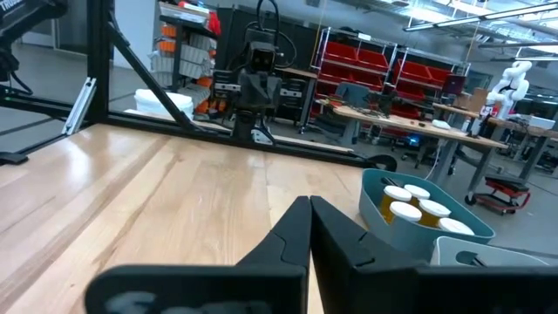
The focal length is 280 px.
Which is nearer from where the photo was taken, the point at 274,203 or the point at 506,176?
the point at 274,203

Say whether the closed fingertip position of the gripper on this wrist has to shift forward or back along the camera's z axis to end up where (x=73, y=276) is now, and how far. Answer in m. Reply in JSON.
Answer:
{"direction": "forward", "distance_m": 0.166}

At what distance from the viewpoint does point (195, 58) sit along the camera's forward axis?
8.675 feet

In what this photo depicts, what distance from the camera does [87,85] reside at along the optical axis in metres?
0.652

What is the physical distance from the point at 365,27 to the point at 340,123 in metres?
2.131

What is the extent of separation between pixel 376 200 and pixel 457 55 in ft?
17.302

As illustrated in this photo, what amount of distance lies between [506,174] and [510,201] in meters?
0.319

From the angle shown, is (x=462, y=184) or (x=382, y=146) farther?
(x=382, y=146)

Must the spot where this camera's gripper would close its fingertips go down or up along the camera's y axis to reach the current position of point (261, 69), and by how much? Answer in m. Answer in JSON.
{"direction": "up", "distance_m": 0.192}

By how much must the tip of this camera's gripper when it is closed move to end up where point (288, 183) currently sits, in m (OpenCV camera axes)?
(0.007, 0.034, 0.488)

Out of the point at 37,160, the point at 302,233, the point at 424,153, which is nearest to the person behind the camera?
the point at 302,233

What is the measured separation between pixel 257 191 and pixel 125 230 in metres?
0.236

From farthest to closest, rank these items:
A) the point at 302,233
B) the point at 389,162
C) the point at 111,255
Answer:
the point at 389,162 → the point at 111,255 → the point at 302,233

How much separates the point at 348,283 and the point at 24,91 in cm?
93.6

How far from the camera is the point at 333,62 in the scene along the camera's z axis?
404.1cm

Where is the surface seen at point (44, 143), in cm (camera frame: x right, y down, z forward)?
(-44.6, -2.9, 52.9)

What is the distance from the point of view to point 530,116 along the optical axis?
309.6cm

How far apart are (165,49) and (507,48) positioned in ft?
16.897

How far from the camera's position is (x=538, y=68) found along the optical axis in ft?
13.981

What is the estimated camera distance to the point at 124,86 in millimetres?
3265

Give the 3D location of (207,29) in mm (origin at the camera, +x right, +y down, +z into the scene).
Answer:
(-635, -1142, 2480)

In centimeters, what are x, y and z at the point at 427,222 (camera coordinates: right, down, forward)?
(23.5, 10.2, 44.7)

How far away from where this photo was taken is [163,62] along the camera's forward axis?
8.398 ft

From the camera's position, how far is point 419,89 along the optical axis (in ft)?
14.086

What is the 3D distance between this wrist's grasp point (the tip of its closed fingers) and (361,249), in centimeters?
4.5

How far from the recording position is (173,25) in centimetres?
242.6

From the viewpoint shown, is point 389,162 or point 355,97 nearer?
point 389,162
